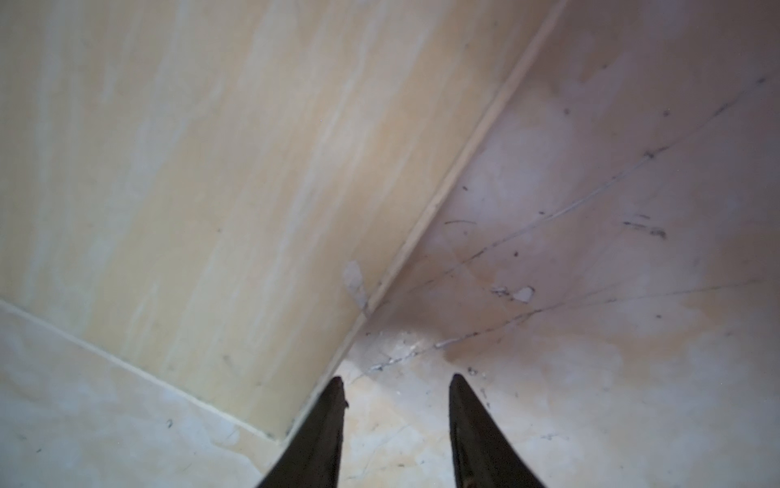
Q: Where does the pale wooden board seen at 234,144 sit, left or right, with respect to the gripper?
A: left
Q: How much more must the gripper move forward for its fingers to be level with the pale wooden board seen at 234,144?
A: 1.1 in
